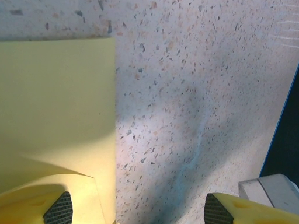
[request] so is the sheet near <30, 108> left of the tool tip or what
[reply] yes
[request] In the picture from the camera on the wrist, what's the up/down difference between the sheet near <30, 108> and the gripper's direction line? (in cm) Reply in plain English.
[reply] Roughly 4.3 cm up.
[request] What's the depth to the sheet near <30, 108>? (in cm) Reply in plain English.
[reply] Approximately 7.3 cm.
